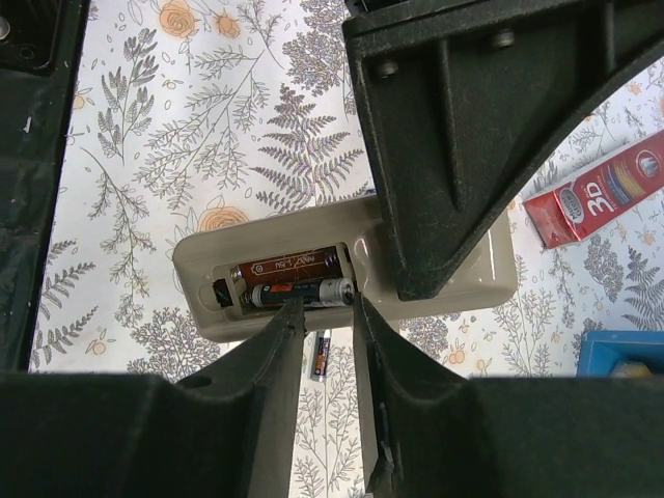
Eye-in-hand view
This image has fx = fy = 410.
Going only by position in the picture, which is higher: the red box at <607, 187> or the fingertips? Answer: the red box at <607, 187>
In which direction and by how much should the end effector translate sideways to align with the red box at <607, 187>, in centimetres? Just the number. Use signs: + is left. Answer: -27.8
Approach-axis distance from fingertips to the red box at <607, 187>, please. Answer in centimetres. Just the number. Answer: 23.4
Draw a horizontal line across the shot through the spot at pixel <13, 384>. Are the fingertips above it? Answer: yes
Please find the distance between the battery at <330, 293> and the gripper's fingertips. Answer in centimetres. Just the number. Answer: 0.5
